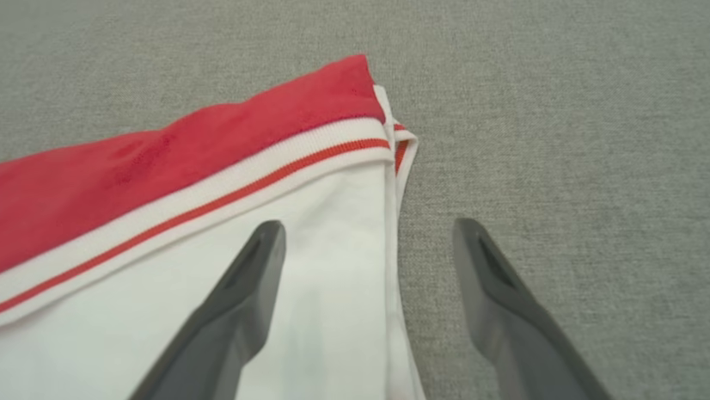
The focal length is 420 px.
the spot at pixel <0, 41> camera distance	277 mm
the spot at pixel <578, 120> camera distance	174 mm
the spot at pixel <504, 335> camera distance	76 mm
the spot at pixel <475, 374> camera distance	119 mm
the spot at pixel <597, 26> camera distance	217 mm
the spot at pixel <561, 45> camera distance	208 mm
